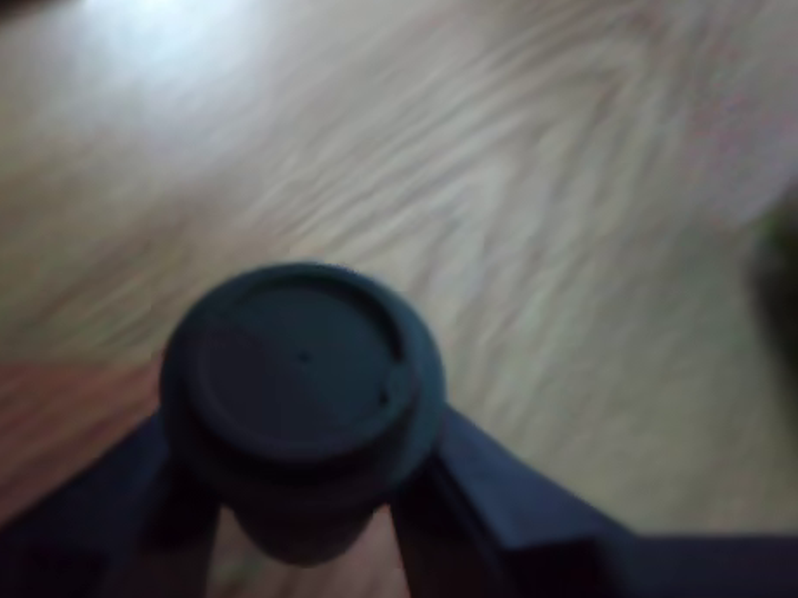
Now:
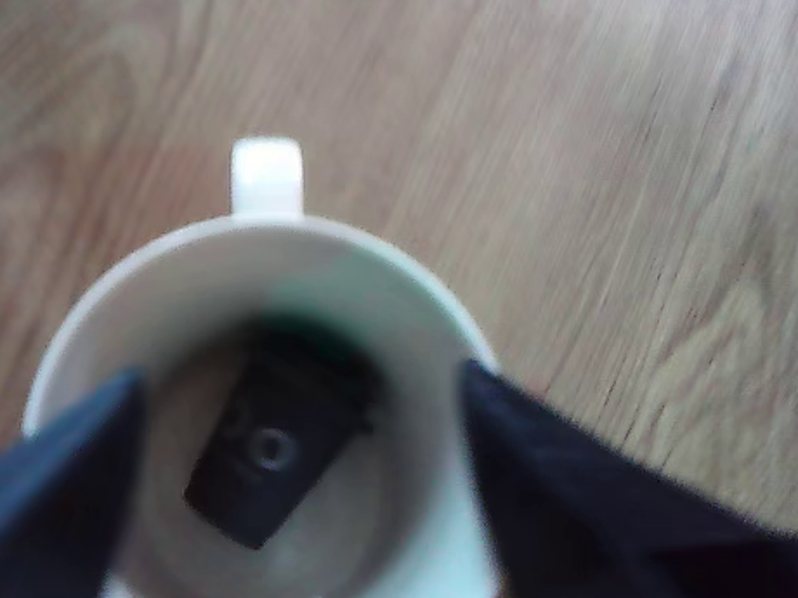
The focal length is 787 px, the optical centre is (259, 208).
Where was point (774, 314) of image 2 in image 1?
out of view
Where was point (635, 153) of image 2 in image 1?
out of view
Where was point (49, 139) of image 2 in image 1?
[642, 13]
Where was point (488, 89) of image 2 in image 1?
out of view
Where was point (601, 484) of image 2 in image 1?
on the gripper
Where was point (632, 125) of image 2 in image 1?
out of view
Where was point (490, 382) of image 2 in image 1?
on the gripper
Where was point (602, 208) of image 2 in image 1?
out of view
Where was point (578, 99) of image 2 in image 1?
out of view
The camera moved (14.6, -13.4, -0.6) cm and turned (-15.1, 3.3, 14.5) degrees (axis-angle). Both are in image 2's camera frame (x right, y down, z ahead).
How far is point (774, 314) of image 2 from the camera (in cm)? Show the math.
In image 1: out of view, so can't triangulate
Depth ~ 22.6 cm
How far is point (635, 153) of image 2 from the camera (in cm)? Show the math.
In image 1: out of view, so can't triangulate
Depth ~ 24.5 cm
